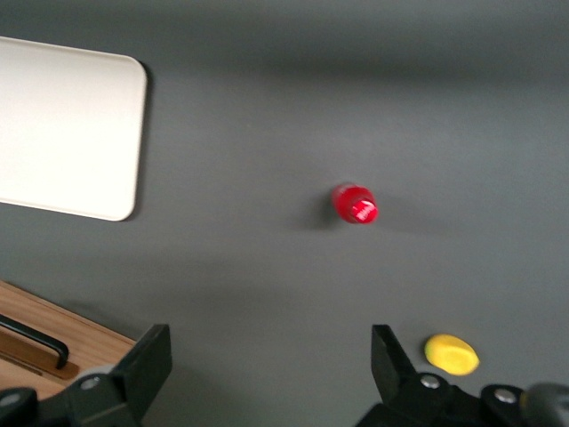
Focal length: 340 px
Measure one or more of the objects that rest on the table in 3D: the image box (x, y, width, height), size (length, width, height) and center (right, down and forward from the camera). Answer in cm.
1. red bottle: [332, 183, 47, 41], [4.0, 3.9, 18.4], [8.9, -1.9, 47.4] cm

